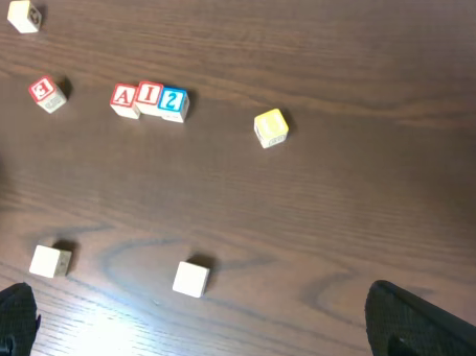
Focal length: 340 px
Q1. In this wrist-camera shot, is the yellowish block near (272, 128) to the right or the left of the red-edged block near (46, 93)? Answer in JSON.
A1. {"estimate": "right"}

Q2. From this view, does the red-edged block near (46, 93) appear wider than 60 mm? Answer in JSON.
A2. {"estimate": false}

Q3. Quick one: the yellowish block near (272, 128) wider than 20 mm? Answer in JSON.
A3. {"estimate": true}

